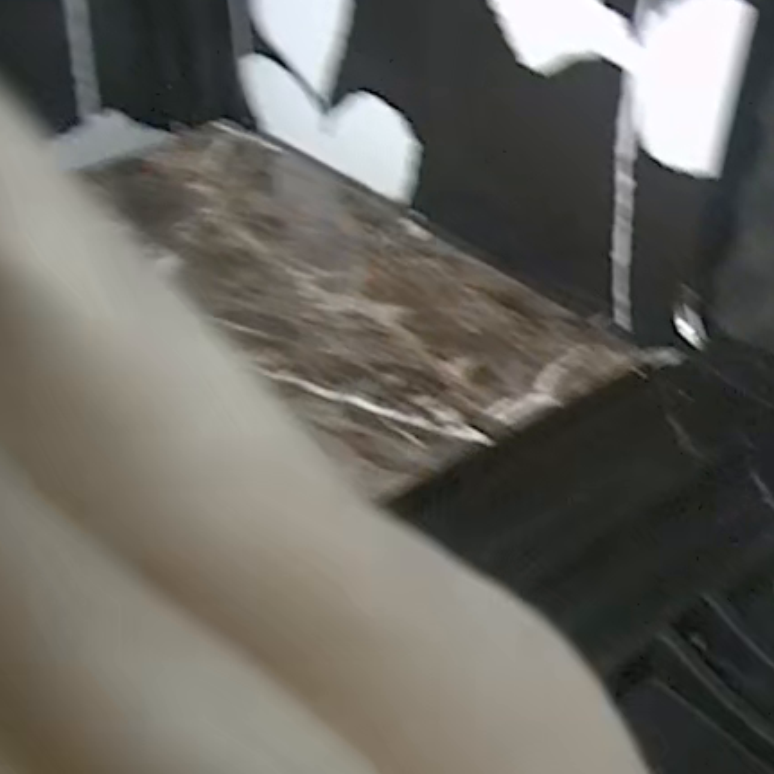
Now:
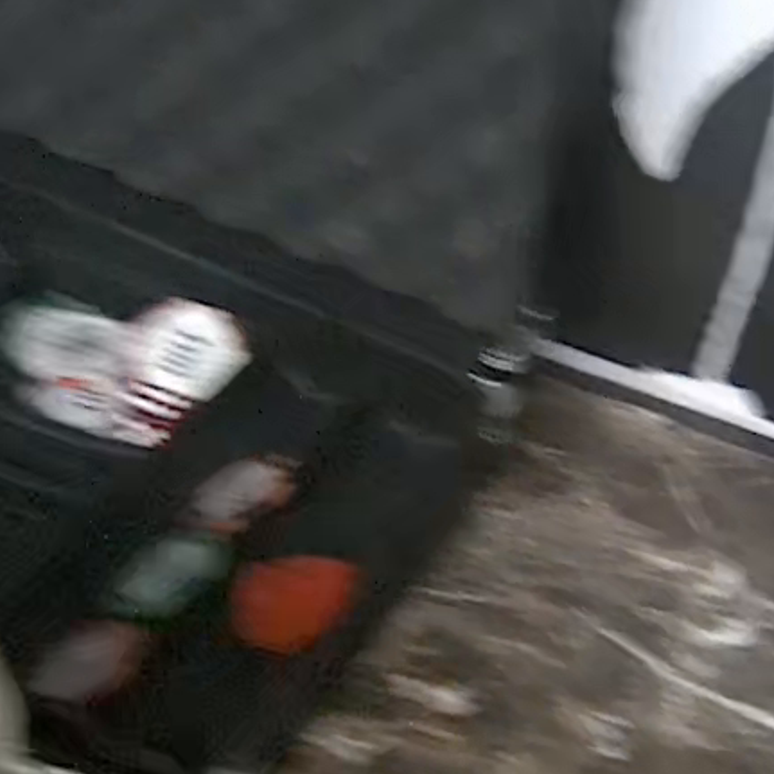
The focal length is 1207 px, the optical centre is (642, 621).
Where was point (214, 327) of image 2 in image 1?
out of view
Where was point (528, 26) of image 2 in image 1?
out of view
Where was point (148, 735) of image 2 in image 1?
out of view
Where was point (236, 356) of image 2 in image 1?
out of view
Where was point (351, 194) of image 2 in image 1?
out of view
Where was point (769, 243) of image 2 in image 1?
out of view
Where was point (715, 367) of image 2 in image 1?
out of view
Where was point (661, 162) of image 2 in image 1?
out of view
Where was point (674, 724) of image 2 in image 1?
out of view
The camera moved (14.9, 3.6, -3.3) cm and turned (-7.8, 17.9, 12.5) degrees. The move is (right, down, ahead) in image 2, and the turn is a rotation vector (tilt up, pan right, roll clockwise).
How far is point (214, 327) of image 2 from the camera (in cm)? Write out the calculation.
Same point in image 1: out of view, so can't triangulate
Depth ≈ 46.5 cm
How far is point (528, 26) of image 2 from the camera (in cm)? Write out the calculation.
Same point in image 1: out of view, so can't triangulate
Depth ≈ 39.7 cm
